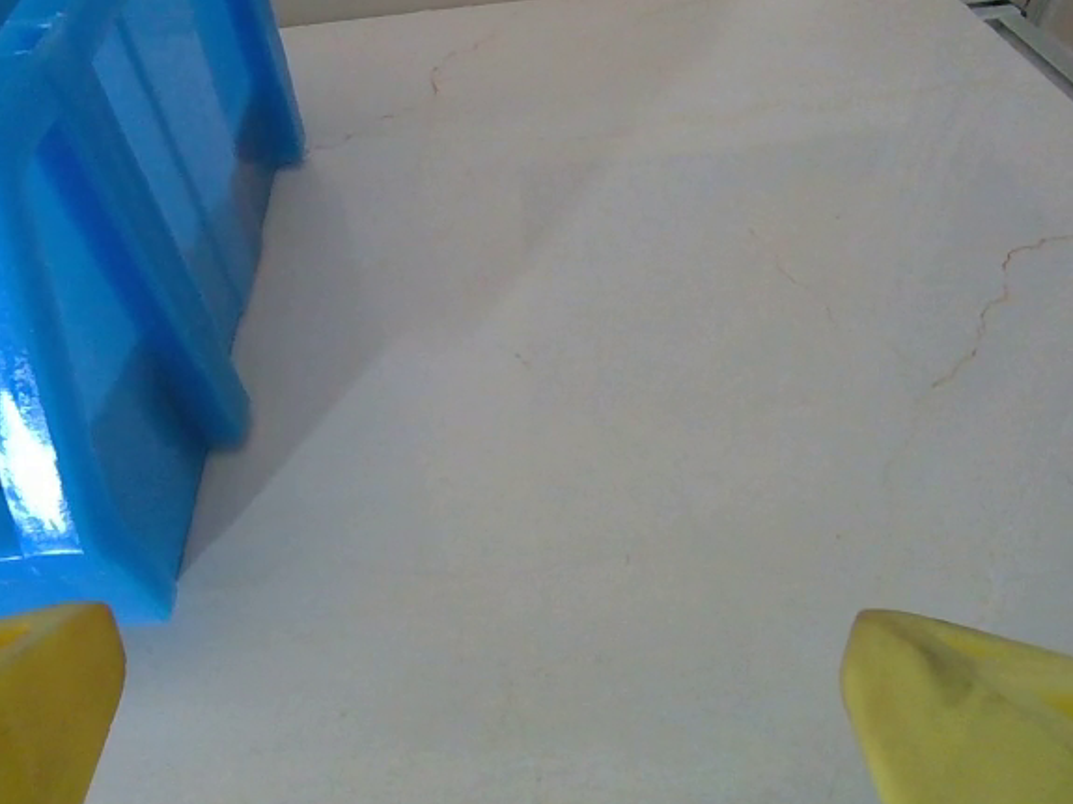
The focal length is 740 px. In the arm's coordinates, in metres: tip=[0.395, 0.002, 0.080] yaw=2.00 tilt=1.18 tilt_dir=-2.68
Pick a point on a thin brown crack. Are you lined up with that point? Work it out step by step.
Thin brown crack: pixel (1027, 249)
Spot straight below the gripper: (509, 772)
Offset right in the image ≈ 0.165 m
Offset up in the image ≈ 0.144 m
Image right, in the arm's axes = (cos(yaw), sin(yaw)) = (cos(2.00), sin(2.00)) = (-0.416, 0.909)
Image up, in the arm's axes = (-sin(yaw), cos(yaw)) = (-0.909, -0.416)
Move = offset right * image right + offset up * image up = 0.165 * (-0.416, 0.909) + 0.144 * (-0.909, -0.416) = (-0.200, 0.090) m
New position = tip + move = (0.395, 0.002) + (-0.200, 0.090) = (0.195, 0.092) m
Length of the move = sqrt((-0.200)^2 + 0.090^2) = 0.219 m
Lined up (within 0.02 m)? 0.219 >= 0.02, so no
